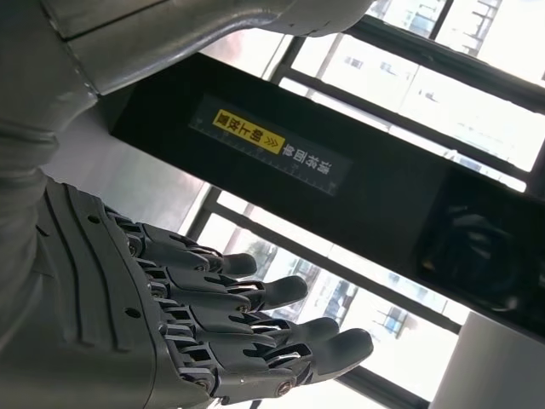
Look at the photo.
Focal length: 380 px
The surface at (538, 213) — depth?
44 cm
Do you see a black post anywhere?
Yes
